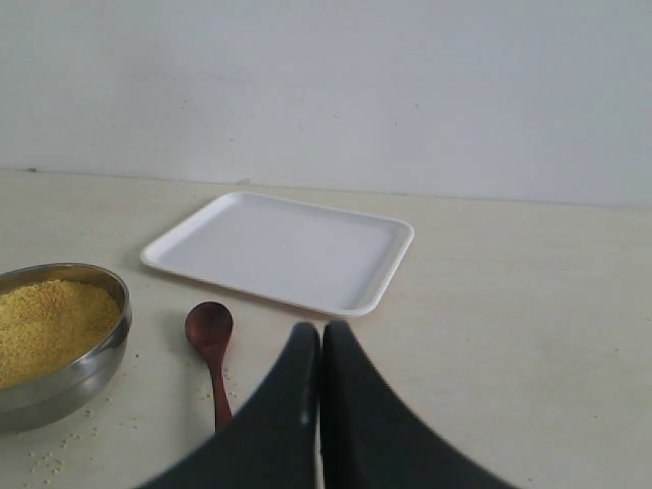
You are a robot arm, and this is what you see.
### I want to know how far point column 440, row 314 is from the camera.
Approximately 454 millimetres.

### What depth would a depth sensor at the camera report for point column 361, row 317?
Approximately 450 millimetres.

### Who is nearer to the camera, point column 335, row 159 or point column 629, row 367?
Point column 629, row 367.

